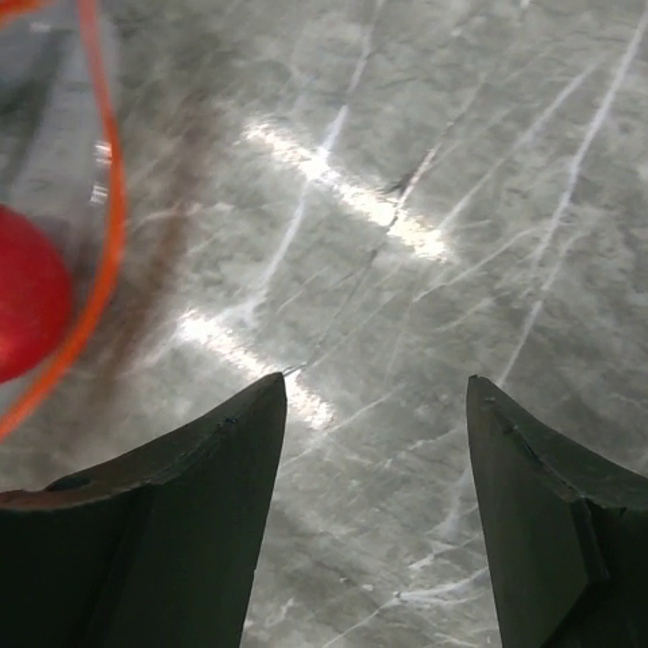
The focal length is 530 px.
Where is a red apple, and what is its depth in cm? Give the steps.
Position in the image: (11, 297)
Opposite edges: (10, 209), (10, 378)
Size in the image = 378 - 209 = 169 px
Physical size: about 7.1 cm
Depth = focal length * physical size / size in the image = 530 * 7.1 / 169 = 22.3 cm
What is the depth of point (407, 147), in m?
0.218
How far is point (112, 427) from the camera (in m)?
0.255
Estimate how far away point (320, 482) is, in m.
0.237
